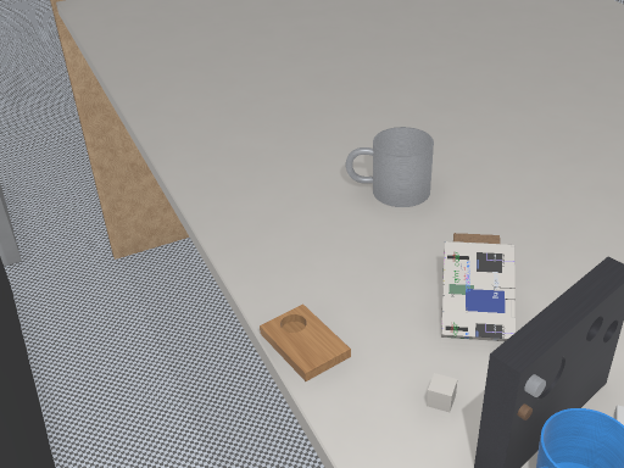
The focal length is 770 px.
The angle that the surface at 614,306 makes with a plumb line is 0 degrees.
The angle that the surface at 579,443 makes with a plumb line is 3 degrees.
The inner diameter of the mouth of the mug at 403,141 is 78 mm.
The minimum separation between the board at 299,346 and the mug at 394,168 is 244 mm.
